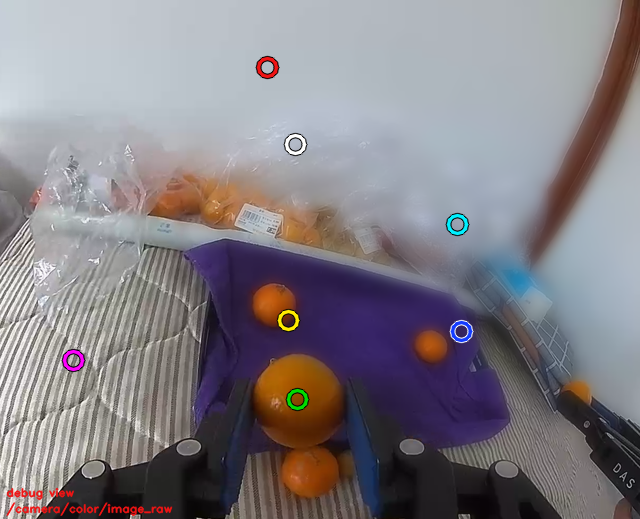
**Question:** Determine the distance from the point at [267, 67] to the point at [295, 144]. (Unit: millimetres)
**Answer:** 122

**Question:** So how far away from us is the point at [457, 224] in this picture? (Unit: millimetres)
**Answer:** 447

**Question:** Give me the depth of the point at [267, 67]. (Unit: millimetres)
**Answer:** 388

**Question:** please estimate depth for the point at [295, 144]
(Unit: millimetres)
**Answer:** 443

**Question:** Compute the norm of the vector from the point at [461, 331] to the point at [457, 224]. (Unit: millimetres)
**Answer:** 156

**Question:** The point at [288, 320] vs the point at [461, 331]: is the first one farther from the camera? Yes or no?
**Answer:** No

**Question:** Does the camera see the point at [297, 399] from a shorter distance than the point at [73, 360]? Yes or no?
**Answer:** Yes

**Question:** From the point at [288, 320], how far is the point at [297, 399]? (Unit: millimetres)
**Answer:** 210

